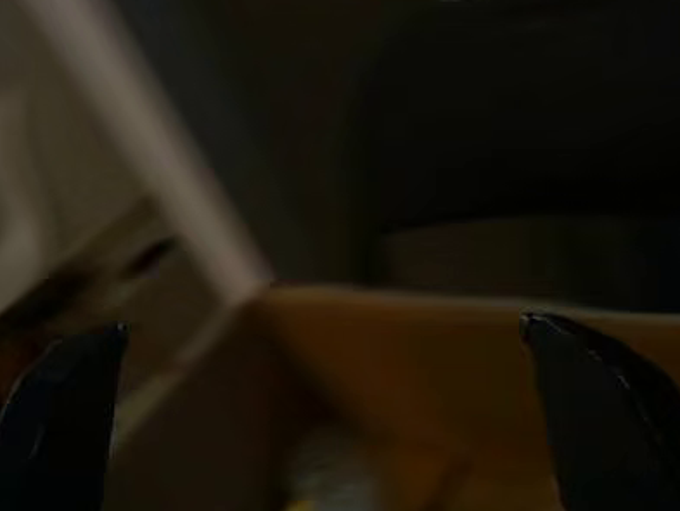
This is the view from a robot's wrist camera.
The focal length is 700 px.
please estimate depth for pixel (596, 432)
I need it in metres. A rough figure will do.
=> Approx. 0.09 m
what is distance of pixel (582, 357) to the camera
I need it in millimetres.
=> Approx. 96 mm
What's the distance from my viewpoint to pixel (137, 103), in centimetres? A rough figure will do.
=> Approx. 97 cm
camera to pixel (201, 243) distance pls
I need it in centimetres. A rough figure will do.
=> Approx. 107 cm
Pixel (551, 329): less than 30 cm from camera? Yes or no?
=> Yes
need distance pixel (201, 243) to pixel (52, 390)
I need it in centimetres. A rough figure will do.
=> Approx. 101 cm
